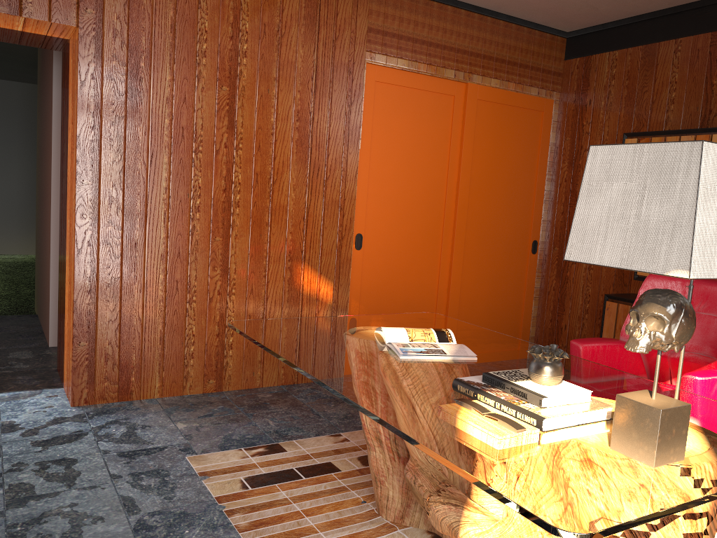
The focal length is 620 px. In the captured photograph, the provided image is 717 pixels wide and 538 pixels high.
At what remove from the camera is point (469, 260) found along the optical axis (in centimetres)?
461

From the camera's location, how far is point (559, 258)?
15.9 feet

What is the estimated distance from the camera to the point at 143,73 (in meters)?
3.26

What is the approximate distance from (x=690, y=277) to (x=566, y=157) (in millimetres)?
3783

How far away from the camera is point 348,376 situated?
1997mm

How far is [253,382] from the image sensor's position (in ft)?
12.5

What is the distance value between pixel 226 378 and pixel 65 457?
114 cm

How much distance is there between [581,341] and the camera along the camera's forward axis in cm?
270

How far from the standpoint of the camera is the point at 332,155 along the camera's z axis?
12.8 feet

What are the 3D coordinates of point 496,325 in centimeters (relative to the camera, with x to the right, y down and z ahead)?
(108, 44, 484)

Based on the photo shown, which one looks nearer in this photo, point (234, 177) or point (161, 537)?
point (161, 537)

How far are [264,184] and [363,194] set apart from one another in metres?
0.72

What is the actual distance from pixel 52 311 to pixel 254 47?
239 cm

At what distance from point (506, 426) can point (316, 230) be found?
2531mm

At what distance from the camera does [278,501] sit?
2447 mm

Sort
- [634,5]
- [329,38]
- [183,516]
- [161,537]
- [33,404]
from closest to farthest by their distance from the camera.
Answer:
1. [161,537]
2. [183,516]
3. [33,404]
4. [329,38]
5. [634,5]

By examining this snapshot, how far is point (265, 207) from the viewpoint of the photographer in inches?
146

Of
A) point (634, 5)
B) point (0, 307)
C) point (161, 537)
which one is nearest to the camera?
point (161, 537)

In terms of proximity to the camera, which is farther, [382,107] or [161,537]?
[382,107]

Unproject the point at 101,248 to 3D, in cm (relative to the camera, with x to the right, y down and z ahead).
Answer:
(-136, -11, 327)

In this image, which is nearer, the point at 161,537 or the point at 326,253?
the point at 161,537

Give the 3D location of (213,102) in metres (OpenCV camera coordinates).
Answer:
(-0.81, -0.93, 3.47)

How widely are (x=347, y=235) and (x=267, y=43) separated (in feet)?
4.12
